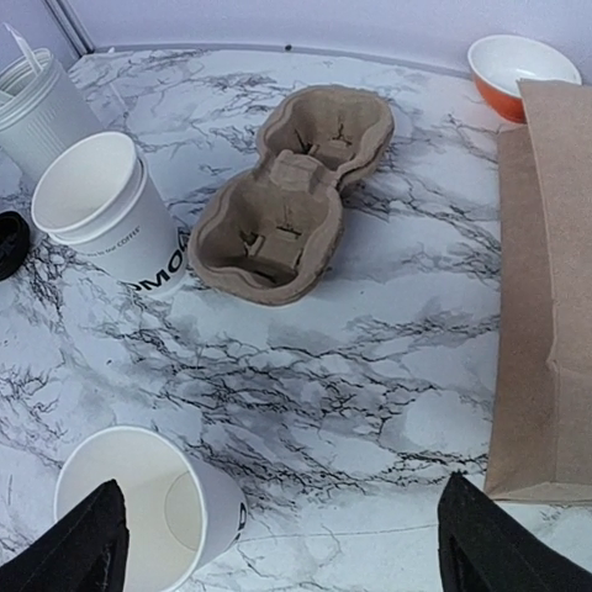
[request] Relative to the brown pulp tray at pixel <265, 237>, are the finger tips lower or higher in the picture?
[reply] lower
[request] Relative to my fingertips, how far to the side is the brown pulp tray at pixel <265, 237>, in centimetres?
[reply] left by 1.0 centimetres
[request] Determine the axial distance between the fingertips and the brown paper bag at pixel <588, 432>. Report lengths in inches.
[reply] ~1.5 inches
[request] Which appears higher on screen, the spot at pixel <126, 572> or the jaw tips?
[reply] the jaw tips
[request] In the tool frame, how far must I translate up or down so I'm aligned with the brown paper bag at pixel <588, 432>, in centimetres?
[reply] down by 2.7 centimetres
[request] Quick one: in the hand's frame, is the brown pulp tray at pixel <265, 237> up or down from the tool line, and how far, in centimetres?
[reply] down by 2.4 centimetres
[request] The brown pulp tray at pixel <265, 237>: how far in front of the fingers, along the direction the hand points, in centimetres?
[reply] ~27.0 centimetres
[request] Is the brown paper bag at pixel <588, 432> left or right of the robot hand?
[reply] right
